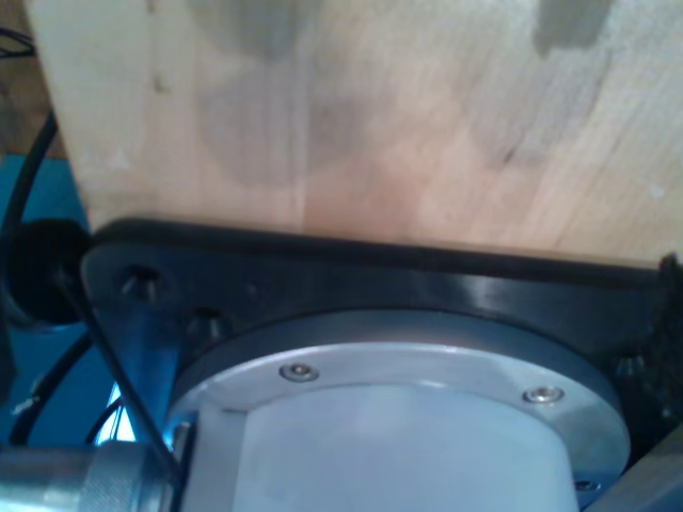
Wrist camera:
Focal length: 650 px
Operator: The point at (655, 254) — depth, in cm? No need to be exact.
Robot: approx. 13 cm
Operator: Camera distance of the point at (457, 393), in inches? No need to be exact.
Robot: approx. 6 in
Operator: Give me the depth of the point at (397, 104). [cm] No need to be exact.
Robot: approx. 11 cm
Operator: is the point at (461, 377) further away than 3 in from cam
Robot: yes
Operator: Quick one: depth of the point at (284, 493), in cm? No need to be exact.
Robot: approx. 14 cm
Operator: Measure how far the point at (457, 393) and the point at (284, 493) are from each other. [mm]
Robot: approx. 43 mm
